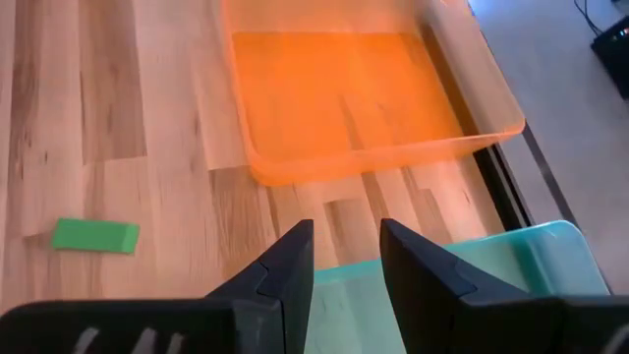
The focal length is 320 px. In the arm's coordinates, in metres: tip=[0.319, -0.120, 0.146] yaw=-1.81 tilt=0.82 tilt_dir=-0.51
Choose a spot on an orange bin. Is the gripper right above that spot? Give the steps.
Orange bin: at (371, 88)
Going straight down, the gripper lands at: (279, 280)
Offset right in the picture ≈ 0.089 m
Offset up in the picture ≈ 0.202 m
Picture right, in the arm's axes = (cos(yaw), sin(yaw)) = (cos(-1.81), sin(-1.81)) = (-0.237, -0.972)
Picture up, in the arm's axes = (-sin(yaw), cos(yaw)) = (0.972, -0.237)
Move = offset right × picture right + offset up × picture up = 0.089 × (-0.237, -0.972) + 0.202 × (0.972, -0.237) = (0.175, -0.134) m
Goal = tip + move = (0.319, -0.120) + (0.175, -0.134) = (0.494, -0.254) m
Distance to move = √(0.175² + (-0.134)²) = 0.220 m
Lined up (within 0.02 m)? 0.220 ≥ 0.02, so no
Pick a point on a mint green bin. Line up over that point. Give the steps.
Mint green bin: at (538, 257)
Going straight down, the gripper lands at: (279, 280)
Offset right in the picture ≈ 0.239 m
Offset up in the picture ≈ 0.025 m
Picture right, in the arm's axes = (cos(yaw), sin(yaw)) = (cos(-1.81), sin(-1.81)) = (-0.237, -0.972)
Picture up, in the arm's axes = (-sin(yaw), cos(yaw)) = (0.972, -0.237)
Move = offset right × picture right + offset up × picture up = 0.239 × (-0.237, -0.972) + 0.025 × (0.972, -0.237) = (-0.032, -0.238) m
Goal = tip + move = (0.319, -0.120) + (-0.032, -0.238) = (0.287, -0.358) m
Distance to move = √((-0.032)² + (-0.238)²) = 0.240 m
Lined up before moving (within 0.02 m)? 0.240 ≥ 0.02, so no
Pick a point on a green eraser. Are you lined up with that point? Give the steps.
Green eraser: at (105, 236)
Going straight down, the gripper lands at: (279, 280)
Offset right in the picture ≈ -0.125 m
Offset up in the picture ≈ 0.023 m
Picture right, in the arm's axes = (cos(yaw), sin(yaw)) = (cos(-1.81), sin(-1.81)) = (-0.237, -0.972)
Picture up, in the arm's axes = (-sin(yaw), cos(yaw)) = (0.972, -0.237)
Move = offset right × picture right + offset up × picture up = -0.125 × (-0.237, -0.972) + 0.023 × (0.972, -0.237) = (0.052, 0.116) m
Goal = tip + move = (0.319, -0.120) + (0.052, 0.116) = (0.371, -0.004) m
Distance to move = √(0.052² + 0.116²) = 0.127 m
Lined up (within 0.02 m)? 0.127 ≥ 0.02, so no
